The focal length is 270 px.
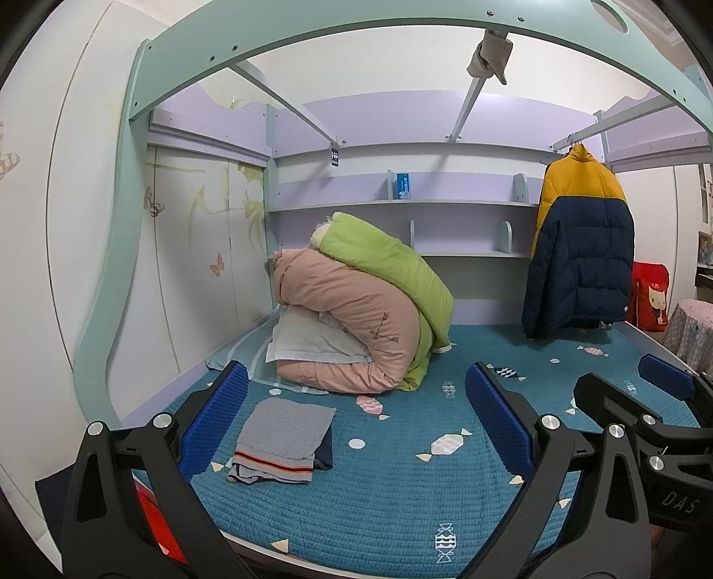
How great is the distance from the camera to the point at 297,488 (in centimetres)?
47.8

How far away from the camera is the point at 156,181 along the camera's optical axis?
26.00 inches

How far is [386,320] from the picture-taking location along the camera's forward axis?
817 millimetres

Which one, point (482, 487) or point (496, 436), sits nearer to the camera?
point (496, 436)

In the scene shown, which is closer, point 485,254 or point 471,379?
point 471,379

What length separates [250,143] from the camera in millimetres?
1097

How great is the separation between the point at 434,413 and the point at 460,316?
2.383ft

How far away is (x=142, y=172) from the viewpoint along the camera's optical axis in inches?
22.41

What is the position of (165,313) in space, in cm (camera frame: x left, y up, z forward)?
(63.0, -8.6, 74.2)

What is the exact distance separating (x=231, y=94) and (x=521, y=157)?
56.51 inches

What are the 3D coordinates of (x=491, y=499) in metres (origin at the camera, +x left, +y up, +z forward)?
(-0.287, -0.453, 0.401)

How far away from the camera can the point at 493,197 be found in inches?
46.01

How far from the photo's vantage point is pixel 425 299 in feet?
3.01

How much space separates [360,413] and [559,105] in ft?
5.74

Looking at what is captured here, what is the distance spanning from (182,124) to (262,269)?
846 millimetres

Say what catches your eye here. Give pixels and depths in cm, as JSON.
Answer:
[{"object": "puffer jacket", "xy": [579, 249], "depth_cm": 84.0}, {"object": "bed", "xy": [379, 503], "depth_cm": 44.1}]

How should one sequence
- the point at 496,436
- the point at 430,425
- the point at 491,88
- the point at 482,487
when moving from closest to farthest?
the point at 496,436 < the point at 482,487 < the point at 430,425 < the point at 491,88

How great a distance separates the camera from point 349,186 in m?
1.30
